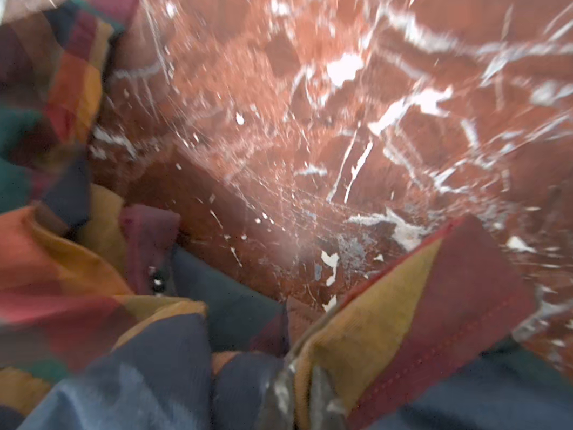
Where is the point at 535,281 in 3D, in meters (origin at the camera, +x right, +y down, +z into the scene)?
(0.102, 0.025, 0.150)

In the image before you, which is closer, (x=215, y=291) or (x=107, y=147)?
(x=215, y=291)

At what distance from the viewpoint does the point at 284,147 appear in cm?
22.2

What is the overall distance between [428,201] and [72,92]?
0.332m

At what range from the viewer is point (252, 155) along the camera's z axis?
0.236 m

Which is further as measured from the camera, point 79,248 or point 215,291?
point 215,291

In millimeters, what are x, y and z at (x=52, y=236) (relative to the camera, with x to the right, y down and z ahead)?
(-124, 10, 200)

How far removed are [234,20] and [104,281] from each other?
7.02 inches

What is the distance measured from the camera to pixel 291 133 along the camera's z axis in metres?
0.219

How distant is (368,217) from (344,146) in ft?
0.127

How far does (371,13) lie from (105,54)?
0.853 ft

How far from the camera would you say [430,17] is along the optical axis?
17.3 cm

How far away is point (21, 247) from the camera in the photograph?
189 millimetres

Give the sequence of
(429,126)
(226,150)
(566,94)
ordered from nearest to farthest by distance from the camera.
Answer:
(566,94), (429,126), (226,150)

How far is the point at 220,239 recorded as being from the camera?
24.9 cm

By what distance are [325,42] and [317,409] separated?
0.605 feet

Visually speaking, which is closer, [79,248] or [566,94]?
[566,94]

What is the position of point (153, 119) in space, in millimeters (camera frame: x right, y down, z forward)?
(-109, -74, 295)

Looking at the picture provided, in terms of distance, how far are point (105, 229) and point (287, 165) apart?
11.7cm

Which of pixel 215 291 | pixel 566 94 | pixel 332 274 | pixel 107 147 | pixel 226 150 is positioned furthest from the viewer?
pixel 107 147

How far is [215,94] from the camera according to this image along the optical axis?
25.6 centimetres

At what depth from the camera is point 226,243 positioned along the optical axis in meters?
0.246

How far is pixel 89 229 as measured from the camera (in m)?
0.227
